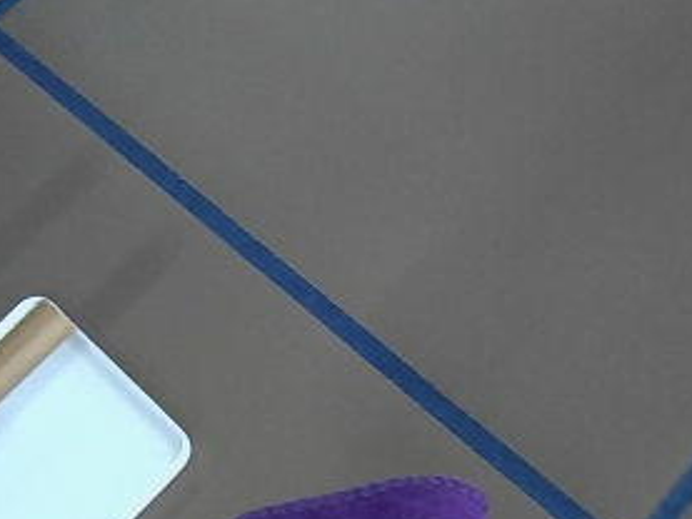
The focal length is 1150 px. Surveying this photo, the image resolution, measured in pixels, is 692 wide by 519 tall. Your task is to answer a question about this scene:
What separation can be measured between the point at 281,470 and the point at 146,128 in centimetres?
18.4

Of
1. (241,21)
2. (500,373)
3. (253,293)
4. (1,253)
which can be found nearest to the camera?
(500,373)

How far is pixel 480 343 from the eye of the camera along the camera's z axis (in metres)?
0.474

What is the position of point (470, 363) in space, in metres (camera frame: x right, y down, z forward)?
(0.051, 0.042, 0.471)

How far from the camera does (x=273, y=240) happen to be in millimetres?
514

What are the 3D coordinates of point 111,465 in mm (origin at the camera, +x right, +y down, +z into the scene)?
(-98, 86, 478)

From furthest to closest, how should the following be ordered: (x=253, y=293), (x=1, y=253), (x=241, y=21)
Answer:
(x=241, y=21), (x=1, y=253), (x=253, y=293)

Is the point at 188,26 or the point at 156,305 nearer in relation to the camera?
the point at 156,305

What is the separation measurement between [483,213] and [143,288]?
15.3 centimetres

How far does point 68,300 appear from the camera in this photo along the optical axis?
1.702ft

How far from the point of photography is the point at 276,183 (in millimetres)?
527

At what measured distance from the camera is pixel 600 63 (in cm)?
52.4

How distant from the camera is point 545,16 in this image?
0.540 m

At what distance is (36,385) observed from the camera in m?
0.501

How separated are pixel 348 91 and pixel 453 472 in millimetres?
189

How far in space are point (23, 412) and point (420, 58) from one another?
0.239 metres

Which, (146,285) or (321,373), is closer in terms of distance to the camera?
(321,373)

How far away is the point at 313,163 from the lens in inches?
20.77

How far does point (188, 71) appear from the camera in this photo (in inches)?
22.17

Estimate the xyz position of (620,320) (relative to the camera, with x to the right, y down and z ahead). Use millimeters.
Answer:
(111, 25, 468)

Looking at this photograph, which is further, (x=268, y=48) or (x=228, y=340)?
(x=268, y=48)

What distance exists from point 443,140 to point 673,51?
107 mm

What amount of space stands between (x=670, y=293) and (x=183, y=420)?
8.17 inches
